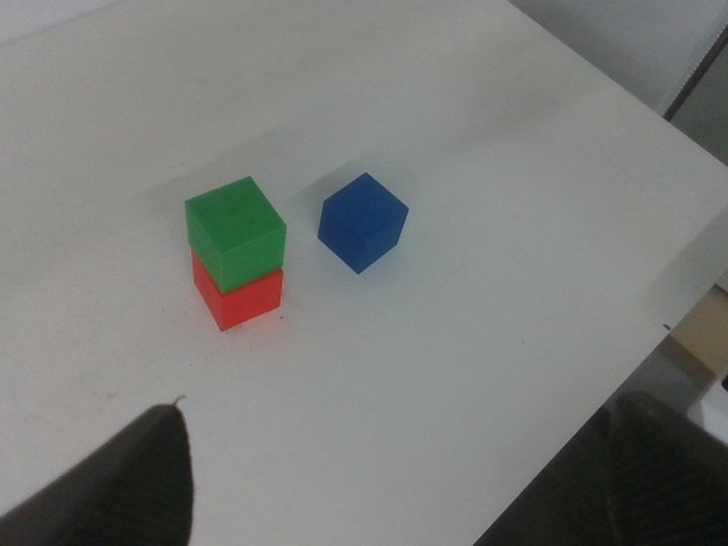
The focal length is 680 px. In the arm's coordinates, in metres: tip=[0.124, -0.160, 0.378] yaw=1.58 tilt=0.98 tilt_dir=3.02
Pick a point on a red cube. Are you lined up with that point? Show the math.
Red cube: at (235, 305)
Spot straight below the gripper: below the picture
Gap right in the picture ≈ -0.050 m
Gap up in the picture ≈ 0.217 m
Picture right, in the arm's axes = (cos(yaw), sin(yaw)) = (cos(1.58), sin(1.58)) = (-0.009, 1.000)
Picture up, in the arm's axes = (-sin(yaw), cos(yaw)) = (-1.000, -0.009)
Move = gap right × picture right + gap up × picture up = -0.050 × (-0.009, 1.000) + 0.217 × (-1.000, -0.009) = (-0.217, -0.052) m
Goal = tip + move = (0.124, -0.160) + (-0.217, -0.052) = (-0.093, -0.212) m
Distance to move = √((-0.217)² + (-0.052)²) = 0.223 m
Lined up (within 0.02 m)? 0.223 ≥ 0.02, so no
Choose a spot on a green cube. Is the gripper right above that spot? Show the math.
Green cube: at (235, 226)
Spot straight below the gripper: below the picture
Gap right in the picture ≈ -0.051 m
Gap up in the picture ≈ 0.234 m
Picture right, in the arm's axes = (cos(yaw), sin(yaw)) = (cos(1.58), sin(1.58)) = (-0.009, 1.000)
Picture up, in the arm's axes = (-sin(yaw), cos(yaw)) = (-1.000, -0.009)
Move = gap right × picture right + gap up × picture up = -0.051 × (-0.009, 1.000) + 0.234 × (-1.000, -0.009) = (-0.234, -0.053) m
Goal = tip + move = (0.124, -0.160) + (-0.234, -0.053) = (-0.110, -0.213) m
Distance to move = √((-0.234)² + (-0.053)²) = 0.240 m
Lined up (within 0.02 m)? 0.240 ≥ 0.02, so no
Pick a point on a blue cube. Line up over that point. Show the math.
Blue cube: at (364, 213)
Spot straight below the gripper: below the picture
Gap right in the picture ≈ 0.043 m
Gap up in the picture ≈ 0.296 m
Picture right, in the arm's axes = (cos(yaw), sin(yaw)) = (cos(1.58), sin(1.58)) = (-0.009, 1.000)
Picture up, in the arm's axes = (-sin(yaw), cos(yaw)) = (-1.000, -0.009)
Move = gap right × picture right + gap up × picture up = 0.043 × (-0.009, 1.000) + 0.296 × (-1.000, -0.009) = (-0.296, 0.040) m
Goal = tip + move = (0.124, -0.160) + (-0.296, 0.040) = (-0.172, -0.120) m
Distance to move = √((-0.296)² + 0.040²) = 0.299 m
Lined up before the move (within 0.02 m)? 0.299 ≥ 0.02, so no
